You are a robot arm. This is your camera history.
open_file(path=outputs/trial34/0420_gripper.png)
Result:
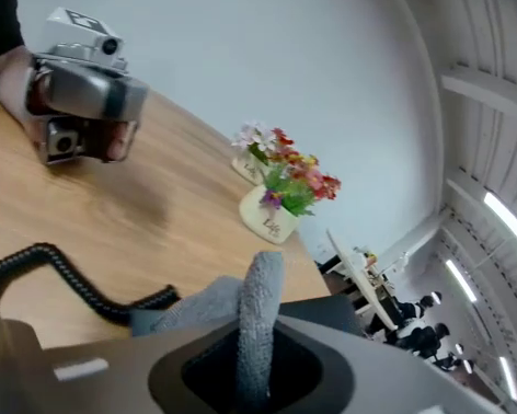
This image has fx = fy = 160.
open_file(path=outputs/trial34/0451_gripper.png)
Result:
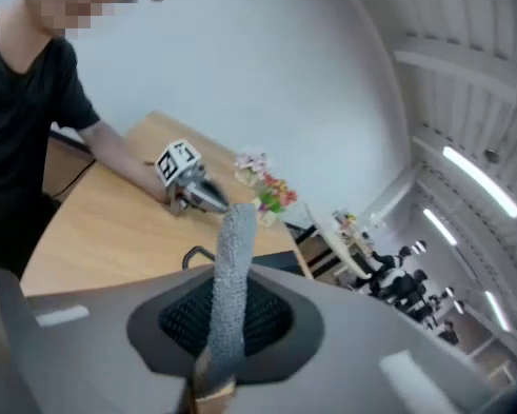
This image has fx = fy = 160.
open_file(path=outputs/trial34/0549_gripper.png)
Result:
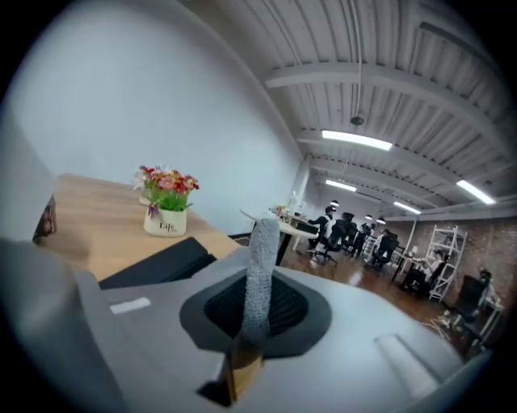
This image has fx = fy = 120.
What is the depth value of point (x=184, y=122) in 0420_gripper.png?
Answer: 60 cm
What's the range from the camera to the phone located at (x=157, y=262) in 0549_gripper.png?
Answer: 11 cm
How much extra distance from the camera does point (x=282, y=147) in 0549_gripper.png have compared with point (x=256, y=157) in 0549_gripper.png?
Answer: 60 cm
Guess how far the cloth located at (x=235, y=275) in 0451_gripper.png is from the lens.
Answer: 8 cm
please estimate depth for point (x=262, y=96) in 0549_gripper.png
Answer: 165 cm
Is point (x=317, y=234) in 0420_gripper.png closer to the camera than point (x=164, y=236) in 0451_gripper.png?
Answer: no
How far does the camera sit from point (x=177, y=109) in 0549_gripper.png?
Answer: 91 cm
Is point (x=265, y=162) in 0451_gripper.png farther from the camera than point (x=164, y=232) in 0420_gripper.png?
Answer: yes
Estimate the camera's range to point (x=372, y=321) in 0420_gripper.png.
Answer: 214 cm
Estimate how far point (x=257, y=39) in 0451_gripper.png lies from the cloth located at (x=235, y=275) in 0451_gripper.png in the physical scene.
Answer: 158 cm
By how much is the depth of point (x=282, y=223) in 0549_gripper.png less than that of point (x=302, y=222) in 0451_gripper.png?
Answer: 154 cm
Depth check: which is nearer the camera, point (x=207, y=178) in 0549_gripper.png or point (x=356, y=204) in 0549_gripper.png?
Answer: point (x=207, y=178) in 0549_gripper.png
